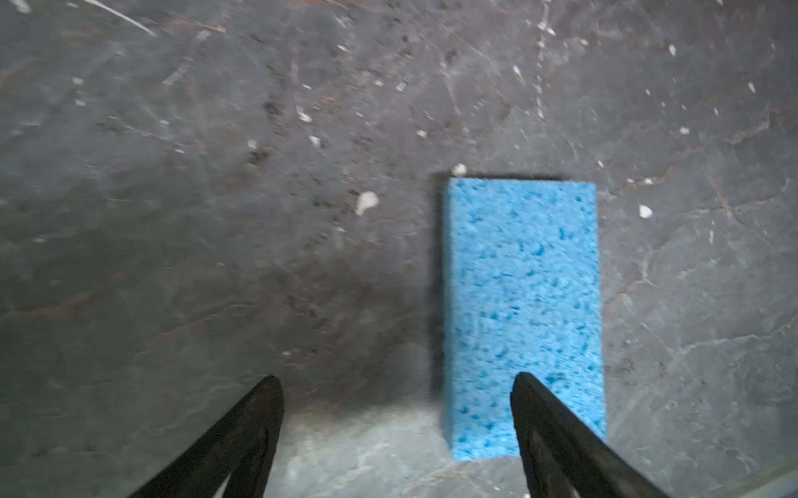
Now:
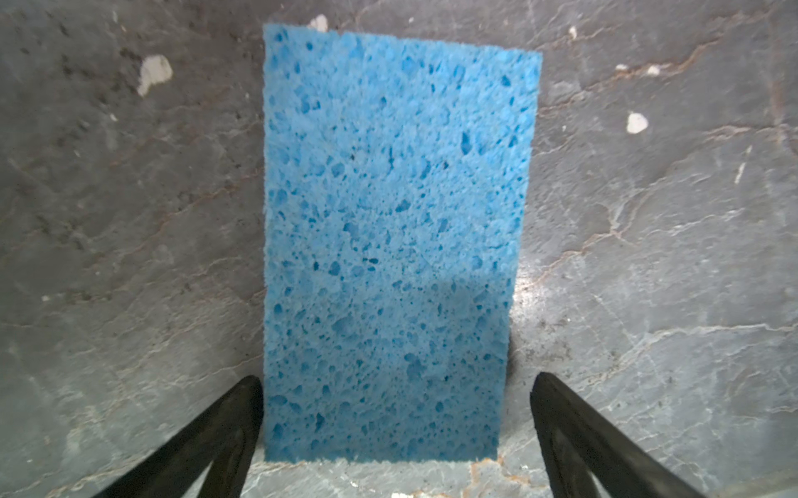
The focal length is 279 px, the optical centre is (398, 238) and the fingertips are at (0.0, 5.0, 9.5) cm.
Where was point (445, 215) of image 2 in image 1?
[555, 276]
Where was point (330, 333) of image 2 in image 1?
[494, 359]
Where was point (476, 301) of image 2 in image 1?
[579, 330]
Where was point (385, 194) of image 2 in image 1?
[519, 266]
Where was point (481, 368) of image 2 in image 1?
[588, 378]
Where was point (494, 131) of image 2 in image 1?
[576, 226]
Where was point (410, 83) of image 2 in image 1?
[527, 203]
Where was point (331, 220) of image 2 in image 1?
[490, 285]
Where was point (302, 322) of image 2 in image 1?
[477, 352]
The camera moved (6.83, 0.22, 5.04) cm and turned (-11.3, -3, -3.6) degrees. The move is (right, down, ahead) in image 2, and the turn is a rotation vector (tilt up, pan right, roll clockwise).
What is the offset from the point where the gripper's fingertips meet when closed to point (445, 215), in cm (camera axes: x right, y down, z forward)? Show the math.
Match in image 1: (555, 276)
Lens distortion: small
With the camera's turn undone = (555, 276) rotated by (11.3, 3, 3.6) degrees = (572, 232)
Shift in x = 572 - 445 = 127 px
Pixels from centre = 572 - 398 = 174 px
Depth = (focal length * move right - pixels from centre * move ahead) / shift = (279 * 6.83 - 174 * 5.04) / 127 = (1905.57 - 876.96) / 127 = 1028.61 / 127 = 8.1 cm
Right of the camera = (x - centre x) * depth / focal length = (445 - 398) * 8.1 / 279 = 1.4 cm
Down from the camera = (y - centre y) * depth / focal length = (215 - 238) * 8.1 / 279 = -0.7 cm
Offset = (right, down, depth) - fingertips = (1.4, -0.7, 8.1) - (0.0, 5.0, 9.5) = (1.4, -5.7, -1.4) cm
If I closed now, would that point be between the fingertips? no
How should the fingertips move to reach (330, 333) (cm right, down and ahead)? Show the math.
Match in image 1: (494, 359)
Lens distortion: small
With the camera's turn undone = (494, 359) rotated by (11.3, 3, 3.6) degrees = (498, 305)
Shift in x = 498 - 330 = 168 px
Pixels from centre = 498 - 398 = 100 px
Depth = (focal length * move right - pixels from centre * move ahead) / shift = (279 * 6.83 - 100 * 5.04) / 168 = (1905.57 - 504) / 168 = 1401.57 / 168 = 8.3 cm
Right of the camera ~ -2.0 cm
Down from the camera ~ 2.7 cm
Offset = (right, down, depth) - fingertips = (-2.0, 2.7, 8.3) - (0.0, 5.0, 9.5) = (-2.0, -2.3, -1.2) cm
If I closed now, would that point be between the fingertips? no
